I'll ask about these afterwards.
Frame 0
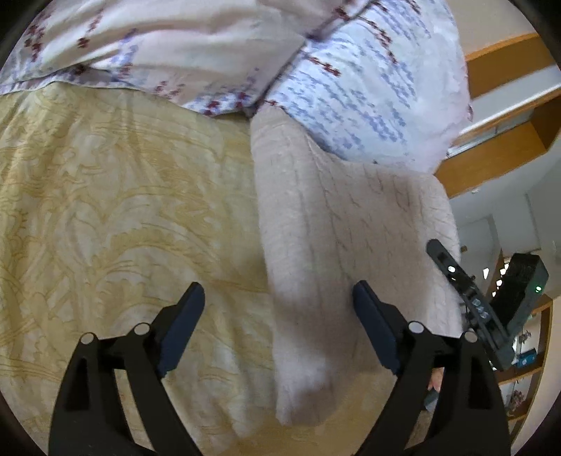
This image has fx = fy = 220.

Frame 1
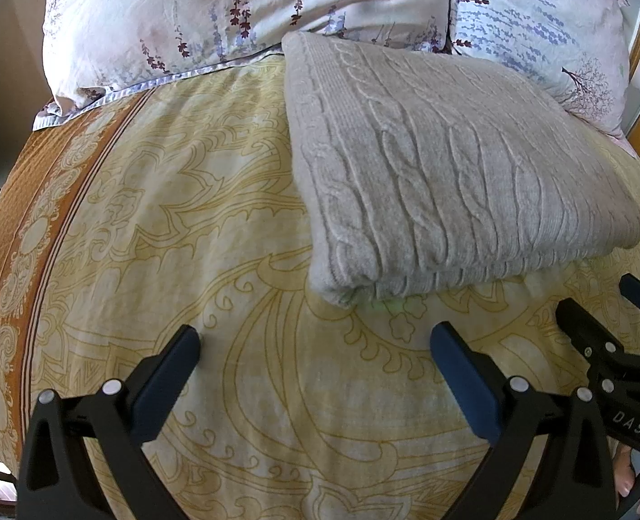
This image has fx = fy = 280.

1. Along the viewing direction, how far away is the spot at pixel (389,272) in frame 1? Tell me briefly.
Maybe 9.4 centimeters.
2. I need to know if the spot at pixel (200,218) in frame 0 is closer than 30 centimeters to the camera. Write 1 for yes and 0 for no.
1
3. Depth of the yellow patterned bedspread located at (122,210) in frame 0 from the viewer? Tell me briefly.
Roughly 10.5 centimeters from the viewpoint.
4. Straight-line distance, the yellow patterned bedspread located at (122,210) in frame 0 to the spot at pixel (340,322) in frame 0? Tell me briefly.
14.4 centimeters
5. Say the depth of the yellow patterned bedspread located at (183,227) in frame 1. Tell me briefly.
13.8 centimeters or so.
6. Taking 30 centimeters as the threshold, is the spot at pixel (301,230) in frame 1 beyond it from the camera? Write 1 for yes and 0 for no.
0
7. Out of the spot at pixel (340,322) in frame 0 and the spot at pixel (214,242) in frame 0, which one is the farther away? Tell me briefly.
The spot at pixel (214,242) in frame 0 is further away.
